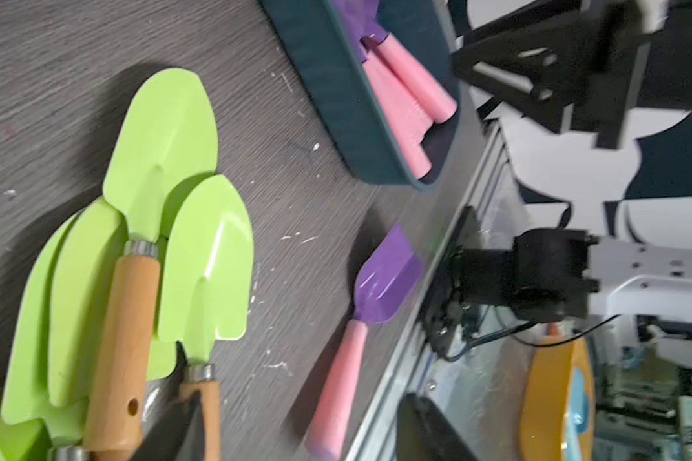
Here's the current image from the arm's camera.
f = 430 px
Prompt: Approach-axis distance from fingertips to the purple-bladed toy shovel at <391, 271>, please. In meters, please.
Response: 0.268 m

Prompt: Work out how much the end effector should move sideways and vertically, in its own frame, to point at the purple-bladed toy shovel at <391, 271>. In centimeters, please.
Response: right: 9.5 cm and down: 17.0 cm

